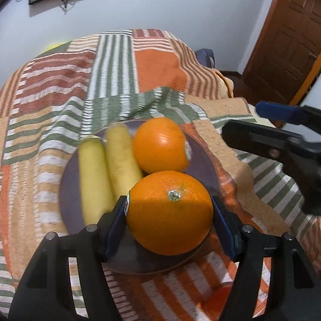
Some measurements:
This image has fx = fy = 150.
Please tell me whether the dark purple plate at [200, 157] or the orange at [160, 146] is farther from the camera. Return JSON.
Answer:
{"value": "dark purple plate"}
What is the depth value of the spot at pixel [215, 207], in centimetres? Return JSON.
Answer:
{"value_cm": 9.6}
Depth reading at the spot at pixel [291, 109], in centimetres? Return JSON.
Answer:
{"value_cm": 10.1}
Identify the one closer to the camera: the spot at pixel [66, 104] or the spot at pixel [178, 39]. Return JSON.
Answer:
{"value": "spot at pixel [66, 104]"}
Less than 300 cm from the camera: is that where the spot at pixel [235, 62] is? Return JSON.
Answer:
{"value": true}
